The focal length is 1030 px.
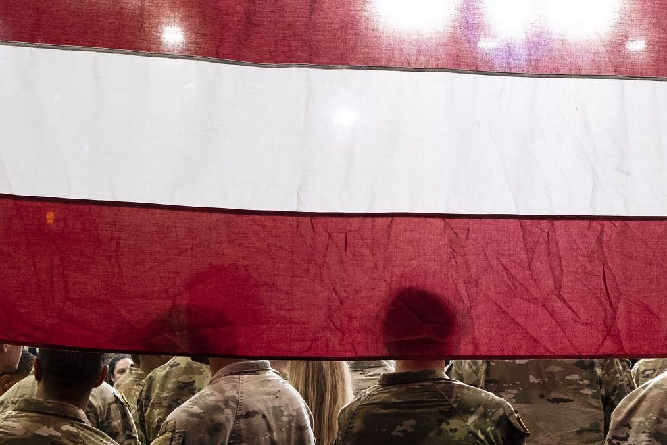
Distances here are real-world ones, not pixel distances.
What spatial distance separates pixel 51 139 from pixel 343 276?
0.89m

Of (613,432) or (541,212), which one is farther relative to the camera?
(613,432)

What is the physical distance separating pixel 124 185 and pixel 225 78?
41 cm

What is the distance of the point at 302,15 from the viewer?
3025 mm

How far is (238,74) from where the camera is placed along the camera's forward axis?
2.99 metres

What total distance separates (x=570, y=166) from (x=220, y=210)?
1.03 m

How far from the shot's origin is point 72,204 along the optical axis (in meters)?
2.92

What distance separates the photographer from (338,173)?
2.97 meters

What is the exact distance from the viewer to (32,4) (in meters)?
2.99

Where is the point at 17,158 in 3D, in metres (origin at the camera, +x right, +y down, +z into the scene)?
(-0.86, -0.18, 2.91)

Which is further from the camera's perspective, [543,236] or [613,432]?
[613,432]

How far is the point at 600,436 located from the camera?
4702 millimetres

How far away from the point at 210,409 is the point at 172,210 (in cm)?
99

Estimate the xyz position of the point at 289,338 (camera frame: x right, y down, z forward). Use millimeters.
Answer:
(-121, 320, 2897)

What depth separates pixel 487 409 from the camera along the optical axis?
11.6ft

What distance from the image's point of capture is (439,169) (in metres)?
2.98

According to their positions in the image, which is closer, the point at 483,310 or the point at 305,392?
the point at 483,310

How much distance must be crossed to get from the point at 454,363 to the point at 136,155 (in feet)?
8.57

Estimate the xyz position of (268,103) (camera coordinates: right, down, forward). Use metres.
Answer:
(-0.18, -0.34, 2.98)

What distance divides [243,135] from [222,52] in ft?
0.82

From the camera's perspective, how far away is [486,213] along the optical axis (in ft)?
9.79
